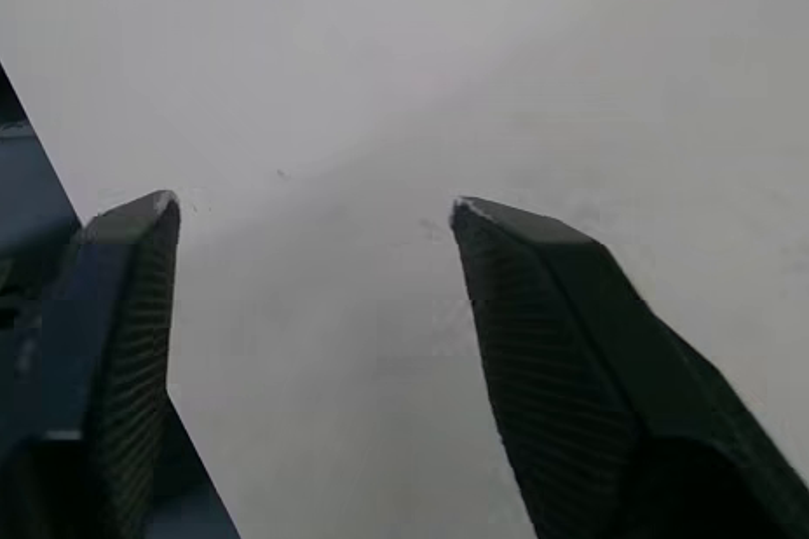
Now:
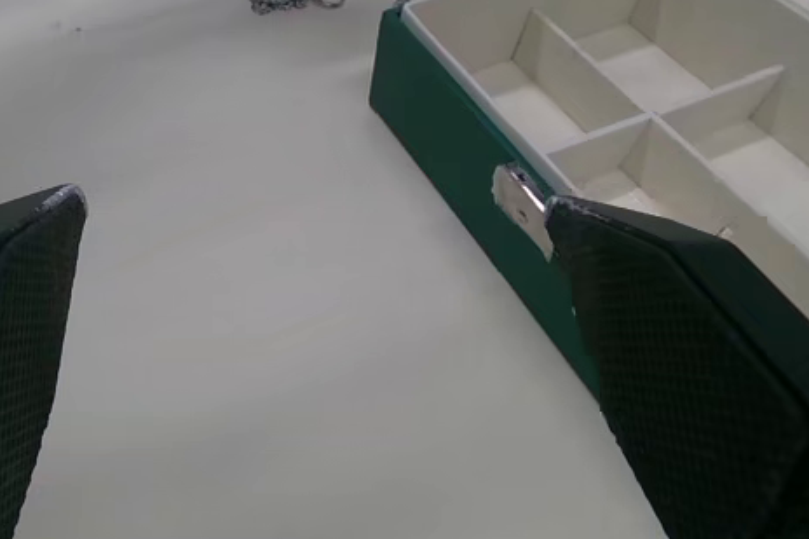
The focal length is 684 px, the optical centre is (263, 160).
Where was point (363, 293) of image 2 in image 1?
out of view
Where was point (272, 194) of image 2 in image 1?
out of view
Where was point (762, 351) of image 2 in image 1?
on the gripper
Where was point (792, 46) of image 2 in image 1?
out of view
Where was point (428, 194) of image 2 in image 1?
out of view
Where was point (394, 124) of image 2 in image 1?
out of view
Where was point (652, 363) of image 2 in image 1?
on the gripper
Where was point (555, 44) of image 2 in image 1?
out of view
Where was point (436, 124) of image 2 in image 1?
out of view
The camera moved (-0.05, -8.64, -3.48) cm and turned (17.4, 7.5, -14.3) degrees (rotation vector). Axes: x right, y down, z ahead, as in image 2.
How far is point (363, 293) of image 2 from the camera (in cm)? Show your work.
Same point in image 1: out of view, so can't triangulate
Depth by eye ≈ 26.9 cm
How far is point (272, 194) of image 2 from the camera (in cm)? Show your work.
Same point in image 1: out of view, so can't triangulate
Depth by eye ≈ 30.3 cm
